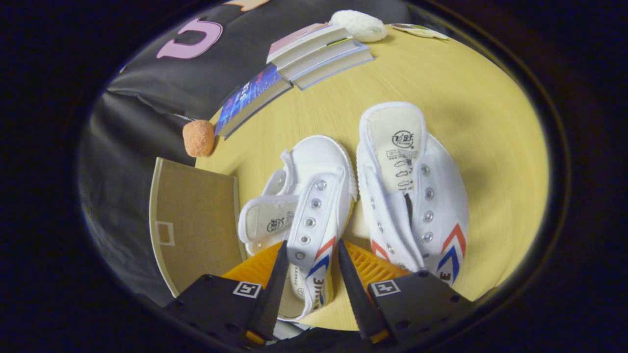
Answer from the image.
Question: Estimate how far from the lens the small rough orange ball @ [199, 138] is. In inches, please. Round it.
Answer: Roughly 15 inches.

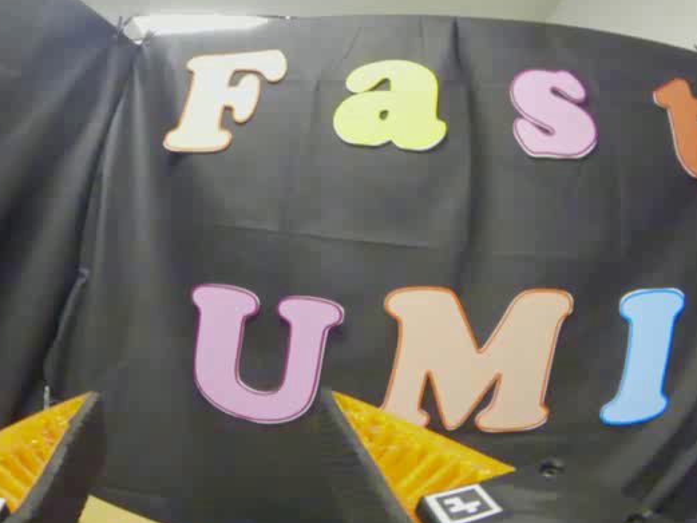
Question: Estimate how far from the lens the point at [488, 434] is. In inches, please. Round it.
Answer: Roughly 28 inches.

